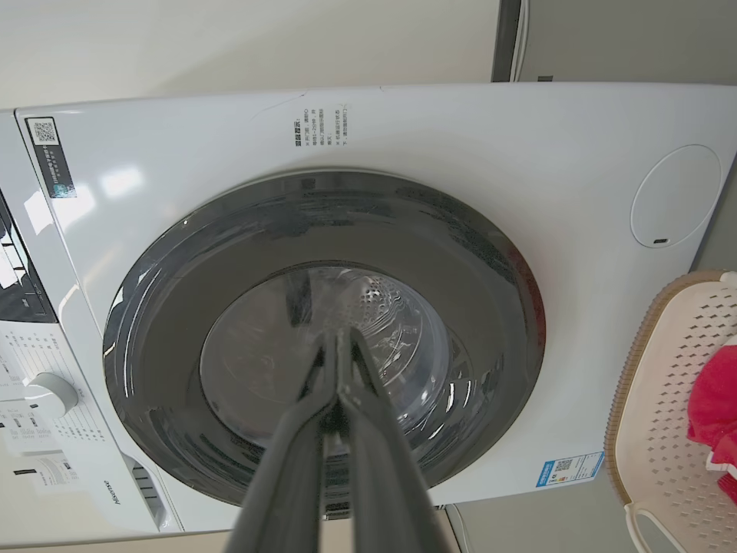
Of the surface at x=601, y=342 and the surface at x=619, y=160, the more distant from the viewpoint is the surface at x=601, y=342.
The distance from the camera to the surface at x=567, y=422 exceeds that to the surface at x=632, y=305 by 9.5 centimetres.
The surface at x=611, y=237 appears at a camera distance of 40.8 centimetres.
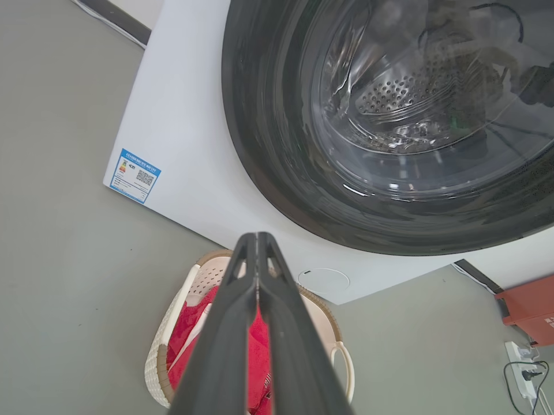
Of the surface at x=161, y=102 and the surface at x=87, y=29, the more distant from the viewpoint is the surface at x=87, y=29.
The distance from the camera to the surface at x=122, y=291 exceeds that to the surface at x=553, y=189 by 10.8 centimetres.
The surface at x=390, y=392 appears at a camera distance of 70.8 centimetres.
